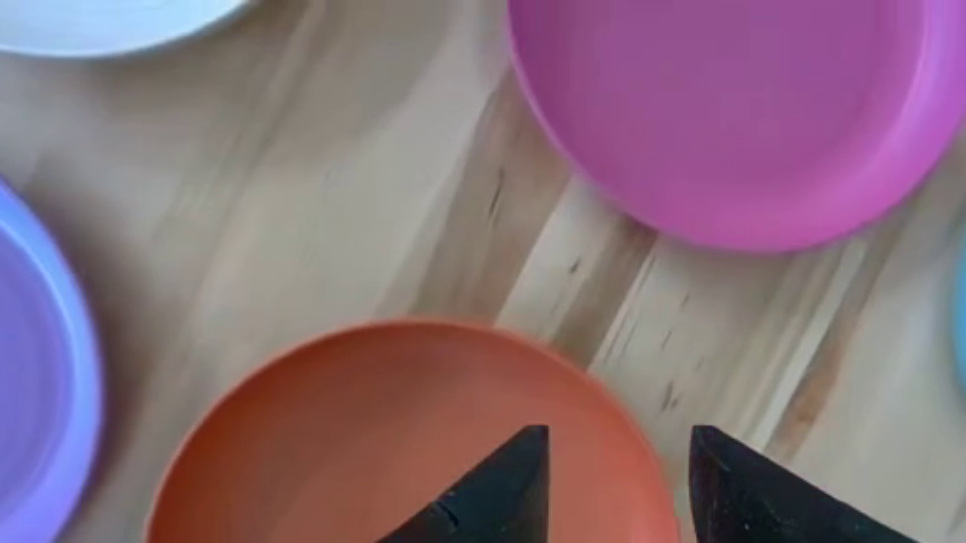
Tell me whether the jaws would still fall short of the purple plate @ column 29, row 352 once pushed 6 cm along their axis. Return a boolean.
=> true
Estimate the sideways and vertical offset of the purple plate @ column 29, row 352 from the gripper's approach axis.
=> 21.5 cm left and 2.4 cm down
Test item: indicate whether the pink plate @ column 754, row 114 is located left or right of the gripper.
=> right
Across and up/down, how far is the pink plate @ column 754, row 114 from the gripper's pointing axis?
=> 6.7 cm right and 5.9 cm up
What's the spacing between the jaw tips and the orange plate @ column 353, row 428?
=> 16.7 cm
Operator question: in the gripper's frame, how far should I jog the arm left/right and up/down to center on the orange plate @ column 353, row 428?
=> 9.8 cm left and 5.9 cm down
